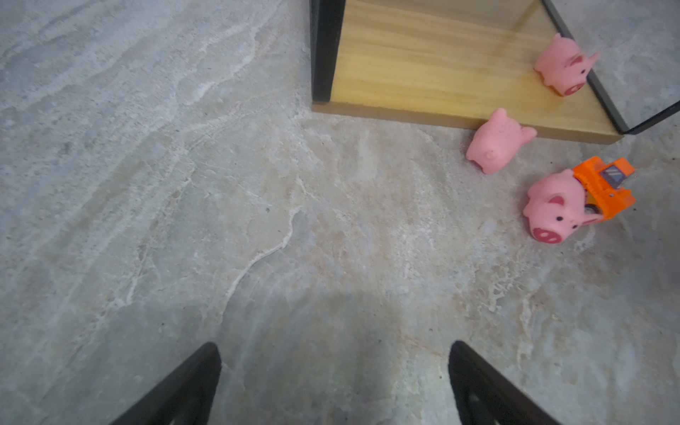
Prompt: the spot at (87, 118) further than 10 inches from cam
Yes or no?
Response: no

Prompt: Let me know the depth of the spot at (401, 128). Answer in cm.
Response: 19.1 centimetres

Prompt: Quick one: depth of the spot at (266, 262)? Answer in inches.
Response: 5.3 inches

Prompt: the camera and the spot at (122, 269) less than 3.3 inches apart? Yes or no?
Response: no

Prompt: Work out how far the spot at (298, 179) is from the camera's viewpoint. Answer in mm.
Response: 158 millimetres

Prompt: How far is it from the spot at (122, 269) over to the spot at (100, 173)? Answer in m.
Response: 0.058 metres

